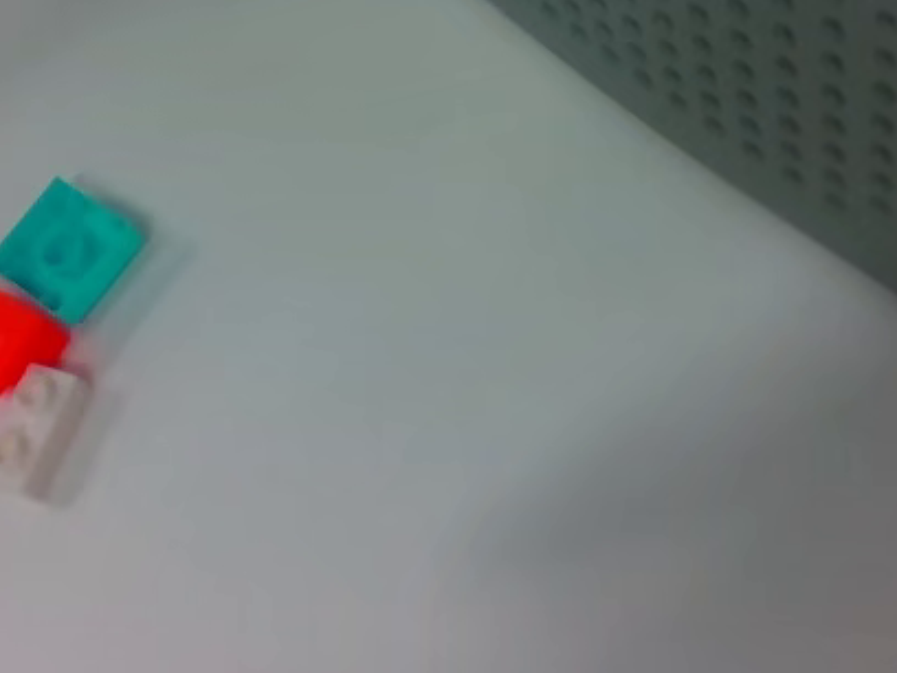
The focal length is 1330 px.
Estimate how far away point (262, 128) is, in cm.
37.7
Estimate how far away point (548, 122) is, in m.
0.35
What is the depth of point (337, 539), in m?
0.31
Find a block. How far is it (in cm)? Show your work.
Position in the image: (69, 247)
Edges: (32, 295), (102, 205)
Size in pixels = sqrt((102 - 32)^2 + (295 - 205)^2) = 114 px
Actual size: about 3.0 cm
Depth = focal length * actual size / size in pixels = 1330 * 3.0 / 114 = 35.0 cm
